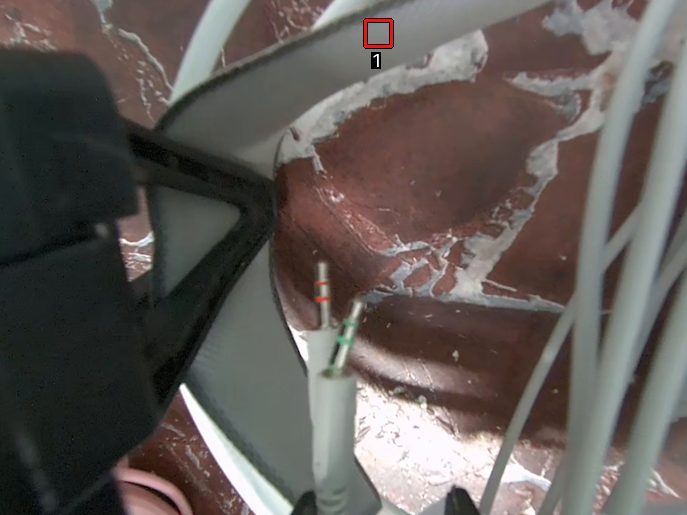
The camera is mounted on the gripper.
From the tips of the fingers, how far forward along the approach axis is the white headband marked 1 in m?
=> 0.034 meters
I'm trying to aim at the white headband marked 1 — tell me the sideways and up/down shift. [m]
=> Right 0.001 meters, up 0.089 meters
